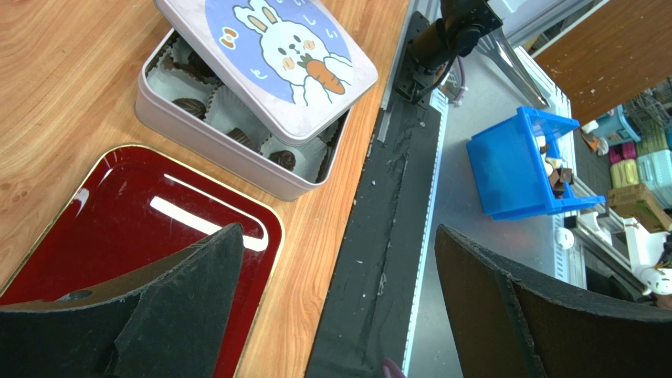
<question>Forward gap along the approach axis between gripper tips and the lid @ [274, 45]?</question>
<answer>Approximately 22.8cm.</answer>
<question>Say whether the arm needs to shift left or right to align with the chocolate @ [283, 155].</question>
<answer>Left.</answer>
<question>Measured only along the gripper's pointing direction, how far away from the fingertips is the blue bin @ [516, 196]?</question>
<answer>Approximately 24.2cm.</answer>
<question>Measure how far the glossy red tray @ [145, 206] is from the gripper's fingertips.</question>
<answer>Approximately 21.5cm.</answer>
<question>Gripper needs to go left or right to reach the lid @ [274, 45]?</question>
<answer>Left.</answer>
